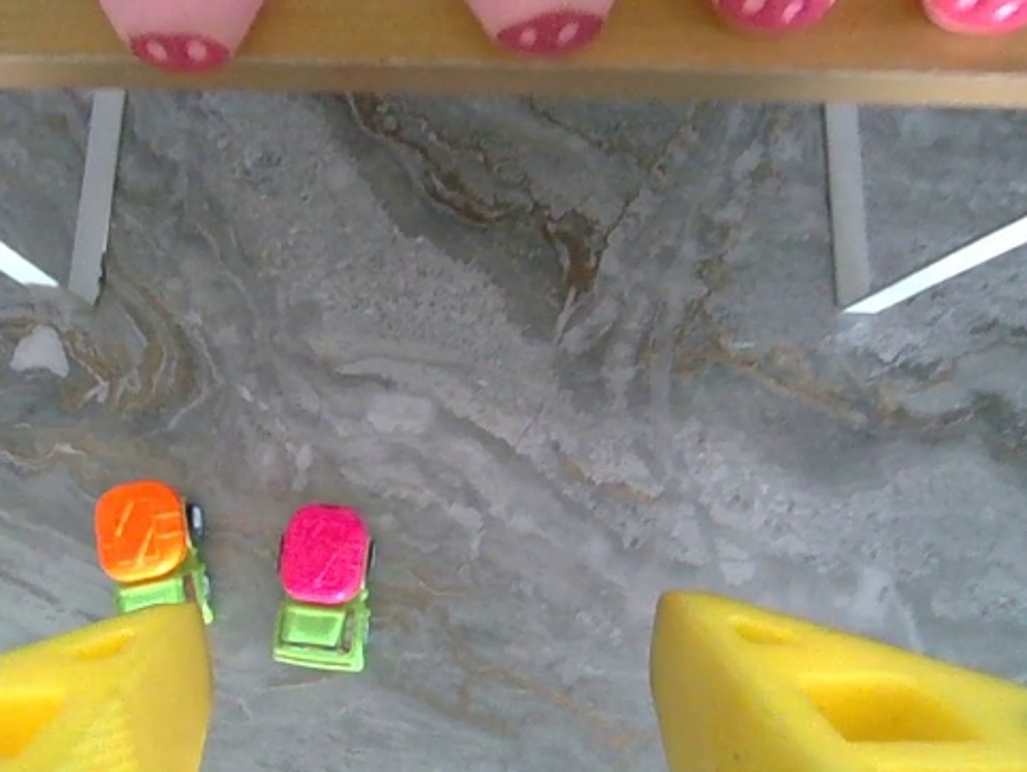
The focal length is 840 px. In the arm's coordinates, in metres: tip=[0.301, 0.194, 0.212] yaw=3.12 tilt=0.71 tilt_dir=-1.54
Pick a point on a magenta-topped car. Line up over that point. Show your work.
Magenta-topped car: at (324, 579)
Where the gripper would land: (458, 582)
Offset right in the image ≈ -0.040 m
Offset up in the image ≈ 0.003 m
Image right, in the arm's axes = (cos(yaw), sin(yaw)) = (cos(3.12), sin(3.12)) = (-1.000, 0.022)
Image up, in the arm's axes = (-sin(yaw), cos(yaw)) = (-0.022, -1.000)
Move = offset right * image right + offset up * image up = -0.040 * (-1.000, 0.022) + 0.003 * (-0.022, -1.000) = (0.040, -0.004) m
Goal = tip + move = (0.301, 0.194) + (0.040, -0.004) = (0.341, 0.190) m
Length of the move = sqrt(0.040^2 + (-0.004)^2) = 0.040 m
Lined up before moving (within 0.02 m)? 0.040 >= 0.02, so no
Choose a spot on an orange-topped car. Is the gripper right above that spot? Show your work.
Orange-topped car: at (148, 542)
Where the gripper would land: (458, 582)
Offset right in the image ≈ -0.093 m
Offset up in the image ≈ 0.015 m
Image right, in the arm's axes = (cos(yaw), sin(yaw)) = (cos(3.12), sin(3.12)) = (-1.000, 0.022)
Image up, in the arm's axes = (-sin(yaw), cos(yaw)) = (-0.022, -1.000)
Move = offset right * image right + offset up * image up = -0.093 * (-1.000, 0.022) + 0.015 * (-0.022, -1.000) = (0.093, -0.017) m
Goal = tip + move = (0.301, 0.194) + (0.093, -0.017) = (0.394, 0.177) m
Length of the move = sqrt(0.093^2 + (-0.017)^2) = 0.095 m
Lined up (within 0.02 m)? 0.095 >= 0.02, so no
